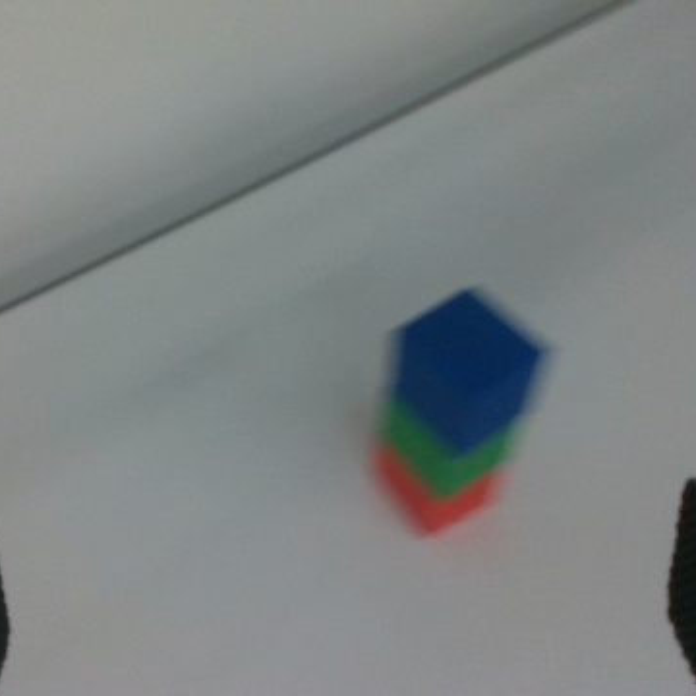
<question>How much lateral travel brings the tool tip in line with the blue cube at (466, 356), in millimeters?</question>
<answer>right: 74 mm</answer>
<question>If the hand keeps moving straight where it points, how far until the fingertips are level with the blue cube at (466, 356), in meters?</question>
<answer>about 0.275 m</answer>
